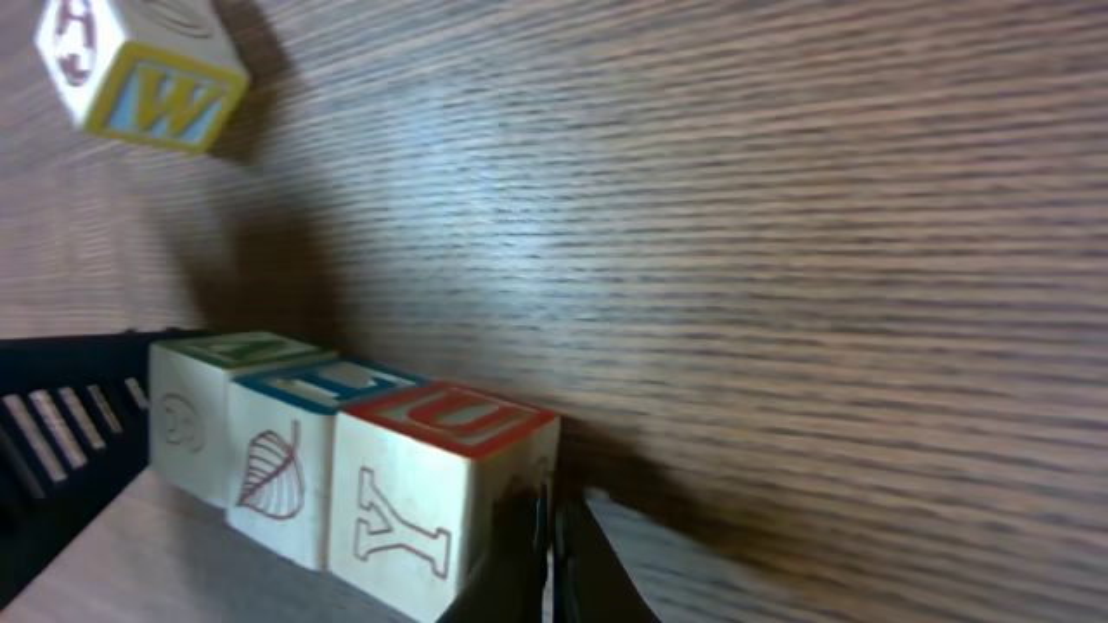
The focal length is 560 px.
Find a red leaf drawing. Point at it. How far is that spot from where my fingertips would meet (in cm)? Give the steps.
Where the fingertips would meet: at (547, 516), depth ~ 9.5 cm
Red leaf drawing: at (270, 494), depth ~ 10.4 cm
Forward = object depth - fingertip depth = 10.4 - 9.5 = 0.9 cm
Right of the fingertips ~ -5.1 cm
Down from the fingertips ~ -0.1 cm
Distance = sqrt(forward**2 + right**2 + down**2) = sqrt(0.9**2 + (-5.1)**2 + (-0.1)**2) = 5.2 cm
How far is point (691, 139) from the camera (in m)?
0.093
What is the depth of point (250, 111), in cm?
14.7
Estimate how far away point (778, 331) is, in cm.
8.9
